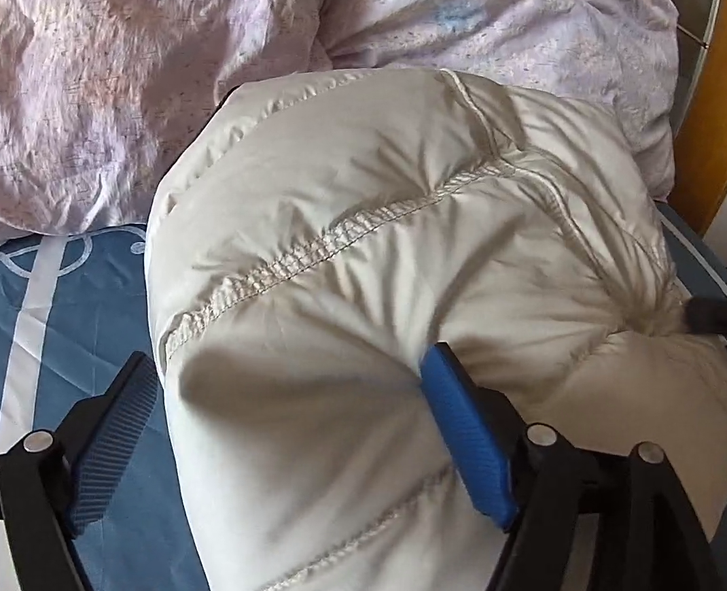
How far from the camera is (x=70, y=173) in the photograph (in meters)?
0.248

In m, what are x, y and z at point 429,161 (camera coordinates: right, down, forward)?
(0.027, -0.052, 0.158)

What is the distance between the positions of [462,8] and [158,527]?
1.509 feet

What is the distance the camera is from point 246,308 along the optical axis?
5.00 inches

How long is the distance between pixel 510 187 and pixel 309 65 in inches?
9.48

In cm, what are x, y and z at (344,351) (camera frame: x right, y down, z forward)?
(-0.6, 1.7, 12.6)

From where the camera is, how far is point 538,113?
200mm

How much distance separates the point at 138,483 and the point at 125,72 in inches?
10.67

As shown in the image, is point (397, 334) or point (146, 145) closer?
point (397, 334)

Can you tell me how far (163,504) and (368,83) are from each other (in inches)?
9.37

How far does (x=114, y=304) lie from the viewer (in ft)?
0.873

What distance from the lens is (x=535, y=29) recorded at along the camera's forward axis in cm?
34.1

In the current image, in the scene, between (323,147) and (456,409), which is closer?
(456,409)

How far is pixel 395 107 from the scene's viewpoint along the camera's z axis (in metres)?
0.168

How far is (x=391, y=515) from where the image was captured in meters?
0.097

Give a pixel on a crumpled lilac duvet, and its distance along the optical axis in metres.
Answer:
[90,74], 0.219 metres

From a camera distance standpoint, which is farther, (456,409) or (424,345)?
(424,345)

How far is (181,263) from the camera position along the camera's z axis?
0.141 metres
